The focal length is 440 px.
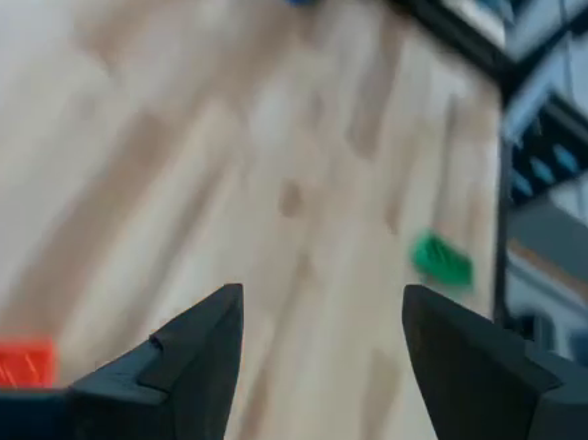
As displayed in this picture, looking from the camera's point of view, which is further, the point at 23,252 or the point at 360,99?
the point at 360,99

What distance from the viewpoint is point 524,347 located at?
73 millimetres

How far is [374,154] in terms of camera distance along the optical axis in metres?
0.477

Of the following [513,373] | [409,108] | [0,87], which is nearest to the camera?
[513,373]

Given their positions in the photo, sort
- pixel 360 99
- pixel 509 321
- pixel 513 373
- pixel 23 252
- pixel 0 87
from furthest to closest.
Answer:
pixel 360 99 → pixel 509 321 → pixel 0 87 → pixel 23 252 → pixel 513 373

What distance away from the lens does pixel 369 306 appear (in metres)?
0.389

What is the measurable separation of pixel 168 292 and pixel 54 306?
7.3 cm

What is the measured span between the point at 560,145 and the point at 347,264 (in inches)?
20.90

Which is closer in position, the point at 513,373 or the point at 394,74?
the point at 513,373

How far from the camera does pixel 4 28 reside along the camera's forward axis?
1.109 feet

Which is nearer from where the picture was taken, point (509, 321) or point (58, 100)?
point (58, 100)

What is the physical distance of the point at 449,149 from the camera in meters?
0.546

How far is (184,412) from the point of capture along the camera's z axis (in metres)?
0.060

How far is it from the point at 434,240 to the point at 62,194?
33.3cm

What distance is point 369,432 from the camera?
1.107ft

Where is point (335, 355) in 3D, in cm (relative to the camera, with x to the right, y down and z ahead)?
(3.4, 11.1, 35.3)

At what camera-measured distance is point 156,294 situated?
0.307 m

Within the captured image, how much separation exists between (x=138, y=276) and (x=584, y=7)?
2.072ft

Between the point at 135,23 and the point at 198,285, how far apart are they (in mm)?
253

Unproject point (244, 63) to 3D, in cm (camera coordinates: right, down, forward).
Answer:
(-5.0, -15.9, 44.4)

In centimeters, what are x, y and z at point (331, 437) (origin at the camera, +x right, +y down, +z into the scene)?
(2.8, 16.5, 32.2)

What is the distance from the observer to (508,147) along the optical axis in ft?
2.021

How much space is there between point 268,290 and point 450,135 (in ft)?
1.140
